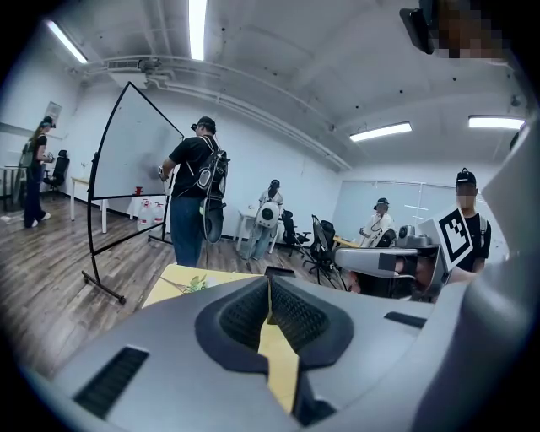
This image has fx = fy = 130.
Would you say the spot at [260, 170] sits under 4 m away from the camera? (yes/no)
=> Yes.
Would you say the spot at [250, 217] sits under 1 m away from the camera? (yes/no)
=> No.
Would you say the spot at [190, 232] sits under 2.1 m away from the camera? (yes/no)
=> Yes.
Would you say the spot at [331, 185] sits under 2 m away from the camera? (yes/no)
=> No.
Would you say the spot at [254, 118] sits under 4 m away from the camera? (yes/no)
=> Yes.
